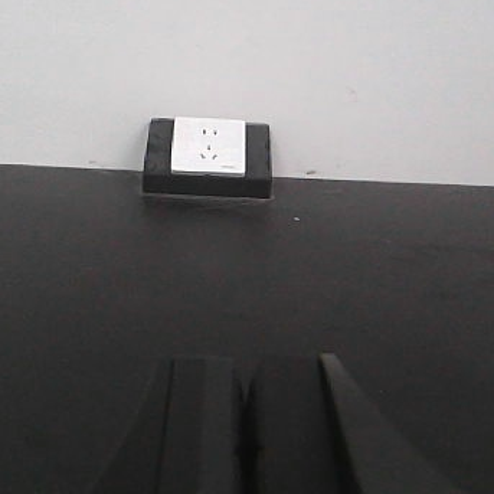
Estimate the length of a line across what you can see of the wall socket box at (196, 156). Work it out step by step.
True span ≈ 13.9 cm
Edges: (145, 154), (269, 159)
Span in pixels = √((269 − 145)² + (159 − 154)²) = 124 px
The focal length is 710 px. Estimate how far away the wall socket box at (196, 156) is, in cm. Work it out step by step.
Distance from the camera = focal length × true span / span in pixels = 710 × 13.9 / 124 = 79.6 cm
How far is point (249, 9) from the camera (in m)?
0.830
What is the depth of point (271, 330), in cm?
50.0
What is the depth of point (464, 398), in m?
0.443
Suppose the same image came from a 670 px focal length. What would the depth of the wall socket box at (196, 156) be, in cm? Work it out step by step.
Distance from the camera = focal length × true span / span in pixels = 670 × 13.9 / 124 = 75.1 cm
